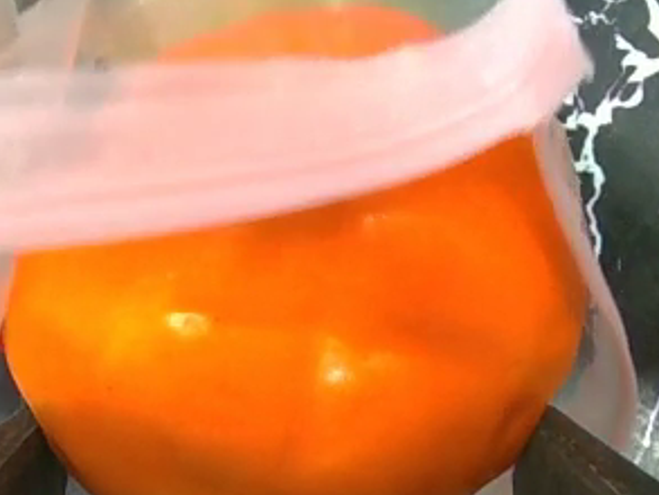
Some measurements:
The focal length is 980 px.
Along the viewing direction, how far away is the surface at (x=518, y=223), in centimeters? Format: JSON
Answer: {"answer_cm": 11.9}
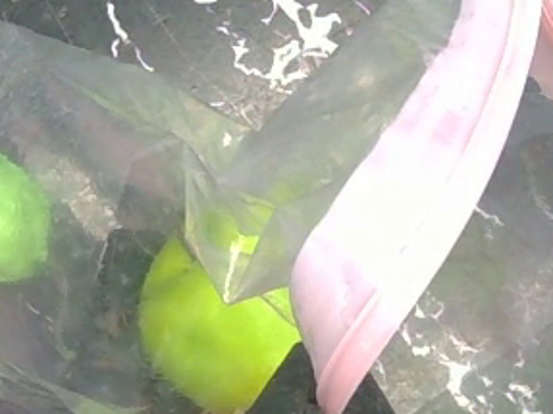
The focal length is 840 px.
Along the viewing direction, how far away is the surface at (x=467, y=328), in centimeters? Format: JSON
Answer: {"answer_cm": 37.9}
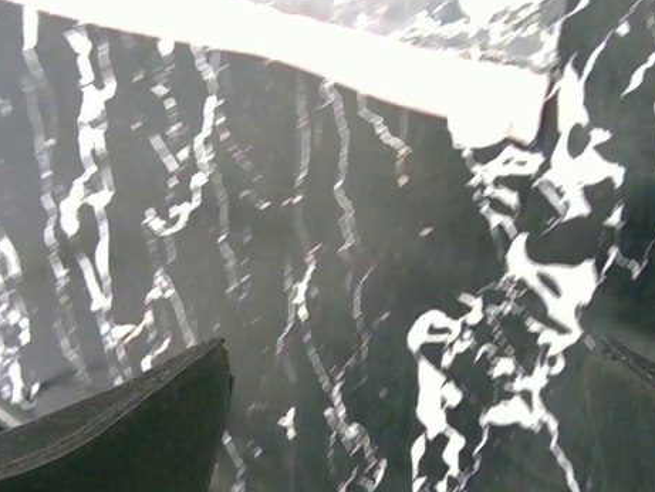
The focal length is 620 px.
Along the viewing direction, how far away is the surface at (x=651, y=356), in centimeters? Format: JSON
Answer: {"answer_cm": 16.0}
